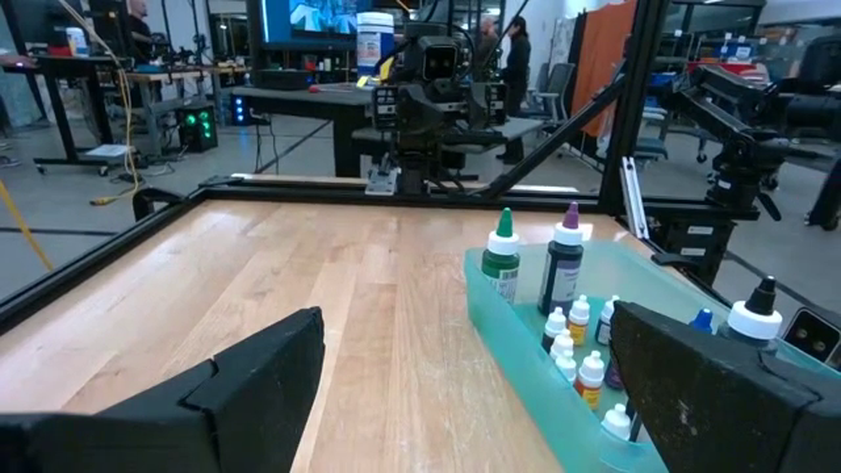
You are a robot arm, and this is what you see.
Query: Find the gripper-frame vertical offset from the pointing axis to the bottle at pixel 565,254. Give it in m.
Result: 0.096 m down
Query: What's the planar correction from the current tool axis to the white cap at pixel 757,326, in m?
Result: 0.216 m to the right, 0.098 m down
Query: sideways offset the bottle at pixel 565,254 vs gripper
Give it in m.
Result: 0.124 m to the right
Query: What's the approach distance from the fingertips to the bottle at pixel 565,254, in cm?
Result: Roughly 28.3 cm
